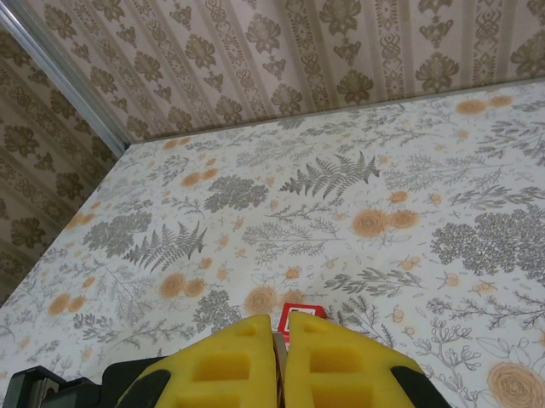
Of pixel column 308, row 104 and pixel column 363, row 262, the one with the larger depth is pixel column 308, row 104.
From the viewpoint of this photo, pixel column 54, row 48 is 736 mm away.
Pixel column 61, row 101 has a depth from the camera of 779 mm.
